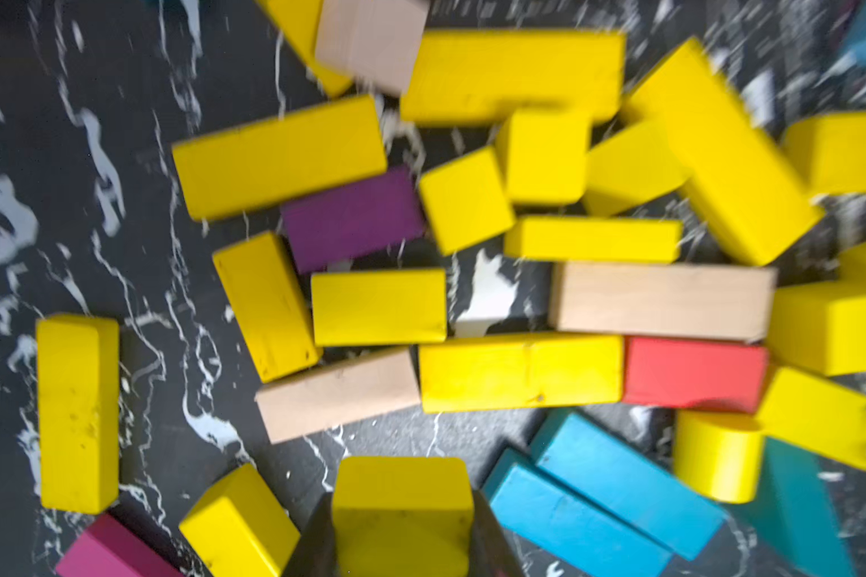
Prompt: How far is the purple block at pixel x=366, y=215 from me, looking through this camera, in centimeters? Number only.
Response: 16.4

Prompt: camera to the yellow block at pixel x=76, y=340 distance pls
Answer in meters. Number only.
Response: 0.176

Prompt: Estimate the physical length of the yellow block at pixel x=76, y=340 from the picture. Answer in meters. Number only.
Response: 0.092

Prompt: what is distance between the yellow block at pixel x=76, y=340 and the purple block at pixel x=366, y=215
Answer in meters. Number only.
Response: 0.146

